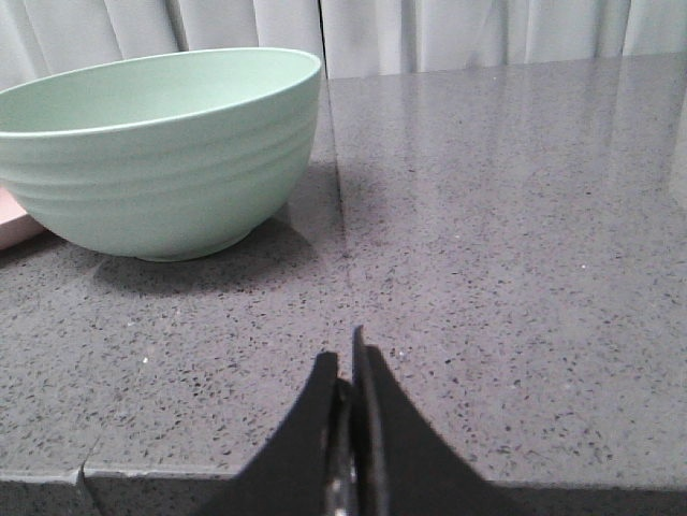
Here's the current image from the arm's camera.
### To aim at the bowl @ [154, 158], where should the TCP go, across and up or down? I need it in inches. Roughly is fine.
3 inches to the left, then 1 inch up.

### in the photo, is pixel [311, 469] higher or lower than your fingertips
In the photo, pixel [311, 469] appears lower than the fingertips.

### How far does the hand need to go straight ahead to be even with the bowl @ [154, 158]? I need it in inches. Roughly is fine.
5 inches.

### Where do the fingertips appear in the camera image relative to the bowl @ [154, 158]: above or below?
In the camera image, the fingertips are below the bowl @ [154, 158].

